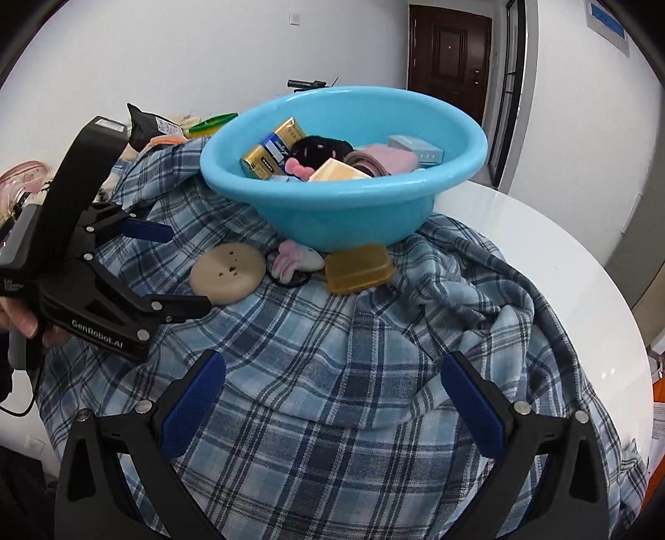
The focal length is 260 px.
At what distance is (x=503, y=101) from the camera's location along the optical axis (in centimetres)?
178.0

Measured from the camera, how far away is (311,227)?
8.37 inches

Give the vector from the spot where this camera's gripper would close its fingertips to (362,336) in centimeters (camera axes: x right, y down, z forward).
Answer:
(2.3, 0.7, 5.9)

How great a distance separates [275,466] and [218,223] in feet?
0.900

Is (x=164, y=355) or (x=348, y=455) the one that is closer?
(x=348, y=455)

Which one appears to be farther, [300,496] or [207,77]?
[207,77]

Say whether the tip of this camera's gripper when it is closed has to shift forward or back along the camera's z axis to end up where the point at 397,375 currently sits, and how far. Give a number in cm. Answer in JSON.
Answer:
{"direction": "forward", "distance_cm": 4.1}

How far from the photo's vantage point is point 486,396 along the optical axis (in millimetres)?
70

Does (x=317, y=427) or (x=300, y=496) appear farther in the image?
(x=317, y=427)

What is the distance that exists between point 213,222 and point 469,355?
0.308 m

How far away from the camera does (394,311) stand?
21.5cm

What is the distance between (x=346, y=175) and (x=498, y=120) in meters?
3.113

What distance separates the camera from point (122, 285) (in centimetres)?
11.7

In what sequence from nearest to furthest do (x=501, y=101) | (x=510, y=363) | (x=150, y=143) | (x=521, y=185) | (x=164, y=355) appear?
(x=510, y=363) < (x=164, y=355) < (x=150, y=143) < (x=521, y=185) < (x=501, y=101)

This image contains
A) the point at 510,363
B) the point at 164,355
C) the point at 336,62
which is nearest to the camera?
the point at 510,363

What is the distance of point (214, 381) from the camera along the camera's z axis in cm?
9.5

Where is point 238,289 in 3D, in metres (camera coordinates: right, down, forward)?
(-0.083, 0.010, 0.221)

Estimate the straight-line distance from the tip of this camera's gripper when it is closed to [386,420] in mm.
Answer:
64

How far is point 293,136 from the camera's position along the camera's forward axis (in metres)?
0.286

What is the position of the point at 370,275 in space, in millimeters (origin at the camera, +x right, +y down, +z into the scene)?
(33, -2, 215)

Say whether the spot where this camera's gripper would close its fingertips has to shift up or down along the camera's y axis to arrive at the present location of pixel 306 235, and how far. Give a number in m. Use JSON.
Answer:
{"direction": "up", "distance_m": 0.075}

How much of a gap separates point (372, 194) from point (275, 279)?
5.27 inches

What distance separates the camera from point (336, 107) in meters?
0.326

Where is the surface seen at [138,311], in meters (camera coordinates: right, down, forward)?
(-0.109, 0.019, 0.114)

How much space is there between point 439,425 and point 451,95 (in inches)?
165.77

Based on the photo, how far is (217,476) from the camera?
0.121 meters

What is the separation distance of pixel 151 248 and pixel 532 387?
41.1 cm
